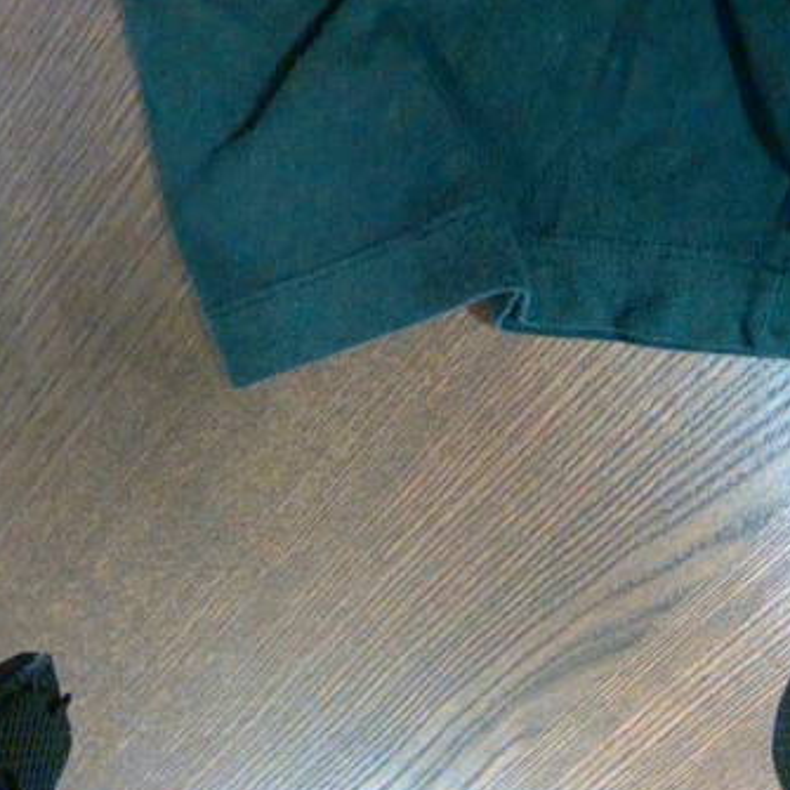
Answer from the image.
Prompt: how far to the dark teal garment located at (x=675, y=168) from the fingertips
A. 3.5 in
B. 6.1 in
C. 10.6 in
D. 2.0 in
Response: B

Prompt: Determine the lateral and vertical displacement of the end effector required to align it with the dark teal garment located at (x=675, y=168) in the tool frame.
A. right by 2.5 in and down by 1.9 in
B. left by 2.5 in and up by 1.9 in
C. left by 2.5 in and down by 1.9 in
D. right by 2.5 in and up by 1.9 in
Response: D

